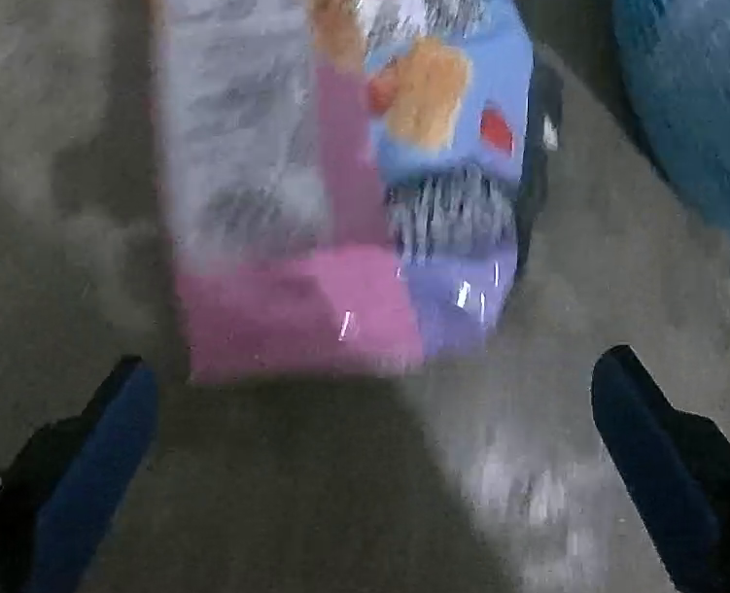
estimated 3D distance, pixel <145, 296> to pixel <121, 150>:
55 mm
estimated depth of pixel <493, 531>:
202 mm
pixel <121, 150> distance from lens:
205 mm
